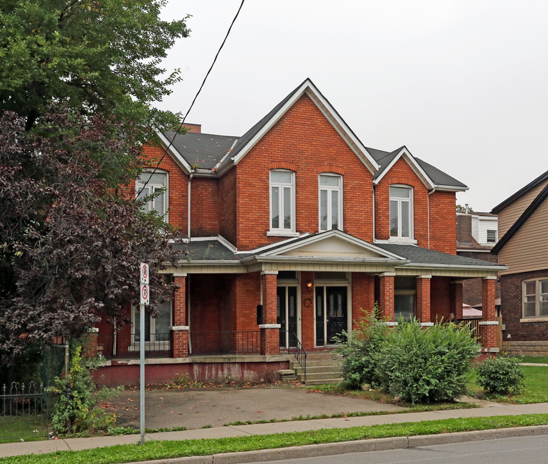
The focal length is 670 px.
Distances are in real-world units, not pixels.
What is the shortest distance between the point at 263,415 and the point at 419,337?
4.10 m

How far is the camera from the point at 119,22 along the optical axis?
15.6m

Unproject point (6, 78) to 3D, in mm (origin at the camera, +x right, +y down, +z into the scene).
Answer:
(-5545, -3183, 13812)

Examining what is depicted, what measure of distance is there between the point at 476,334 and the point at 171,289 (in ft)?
49.6

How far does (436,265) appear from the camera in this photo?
23.2 meters

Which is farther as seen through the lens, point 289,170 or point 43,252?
point 289,170

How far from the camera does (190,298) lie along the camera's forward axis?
22.7m

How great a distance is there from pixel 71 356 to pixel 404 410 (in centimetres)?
676

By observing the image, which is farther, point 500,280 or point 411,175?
point 500,280

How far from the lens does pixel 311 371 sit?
2005 centimetres

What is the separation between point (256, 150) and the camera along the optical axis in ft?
74.3

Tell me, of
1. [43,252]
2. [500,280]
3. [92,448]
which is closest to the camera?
[92,448]

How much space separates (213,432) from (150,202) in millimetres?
12509

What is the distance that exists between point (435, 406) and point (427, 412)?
23.5 inches

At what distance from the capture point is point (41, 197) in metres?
13.2

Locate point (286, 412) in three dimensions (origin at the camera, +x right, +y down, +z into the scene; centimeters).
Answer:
(26, 373, 1378)

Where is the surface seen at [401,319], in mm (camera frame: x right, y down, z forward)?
(3224, 2217, 16812)

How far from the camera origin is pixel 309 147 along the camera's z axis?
2348 centimetres

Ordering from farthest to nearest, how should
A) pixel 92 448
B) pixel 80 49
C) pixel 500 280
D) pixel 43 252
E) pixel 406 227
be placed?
1. pixel 500 280
2. pixel 406 227
3. pixel 80 49
4. pixel 43 252
5. pixel 92 448

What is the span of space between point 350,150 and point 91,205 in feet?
42.9

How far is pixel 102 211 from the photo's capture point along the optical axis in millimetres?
13586

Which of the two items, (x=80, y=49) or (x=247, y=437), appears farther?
(x=80, y=49)

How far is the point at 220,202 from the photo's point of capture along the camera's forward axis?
23.8 meters
